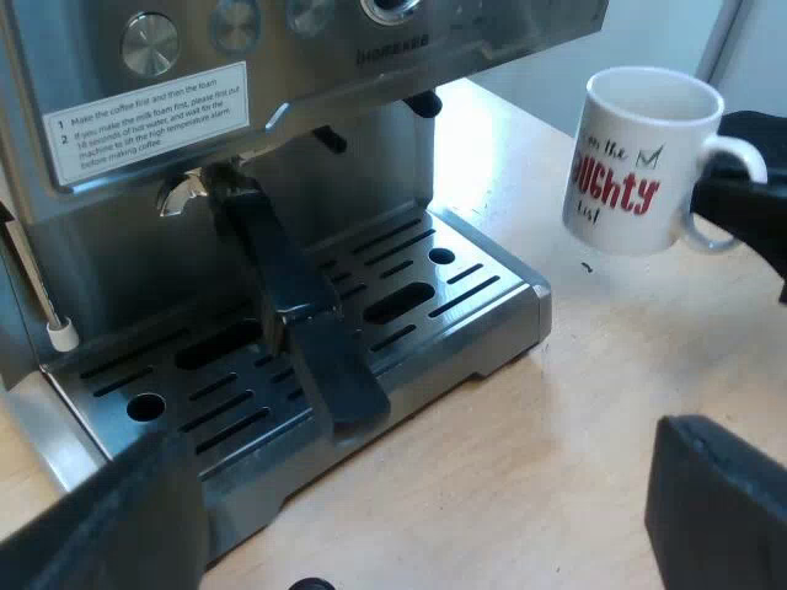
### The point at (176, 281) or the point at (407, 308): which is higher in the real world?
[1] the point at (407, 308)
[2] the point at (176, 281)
[2] the point at (176, 281)

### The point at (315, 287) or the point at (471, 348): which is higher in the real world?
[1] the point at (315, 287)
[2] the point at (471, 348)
[1] the point at (315, 287)

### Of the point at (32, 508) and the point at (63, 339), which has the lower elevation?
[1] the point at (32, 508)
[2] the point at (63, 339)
[1] the point at (32, 508)

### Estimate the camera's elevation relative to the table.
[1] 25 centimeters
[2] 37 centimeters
[2] 37 centimeters

